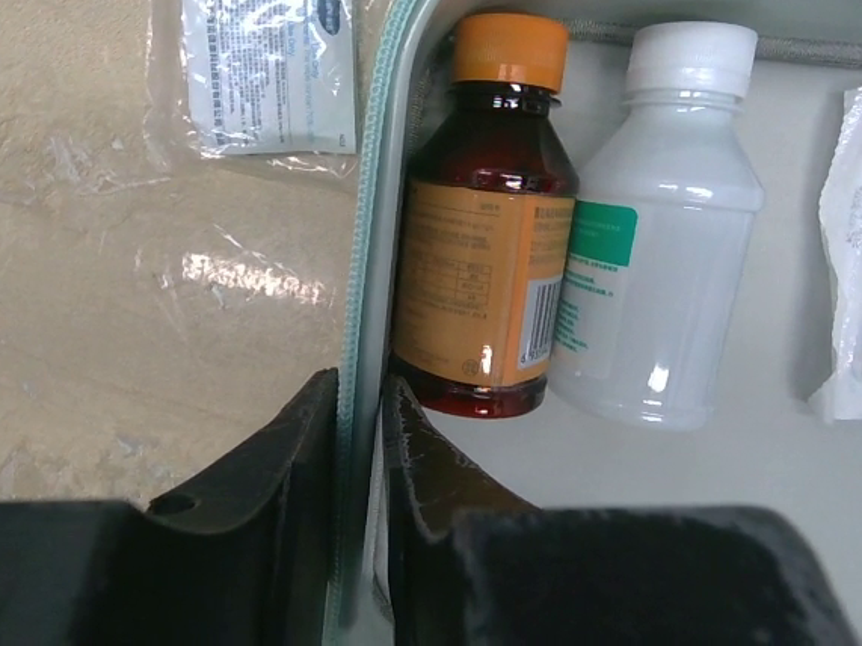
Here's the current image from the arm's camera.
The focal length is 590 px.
Before I do anything, I need to know how wide the white bottle at (672, 193) is. I need it in millimeters. -> 41
If you measured the white bottle at (672, 193) with a tape, what would you get along its longest side, in millimeters? -> 98
Estimate depth: the amber bottle at (491, 186). I need it in millimeters. -> 139
Tell me the distance from the camera to the white bottle at (672, 193). I need it in millimeters. -> 138
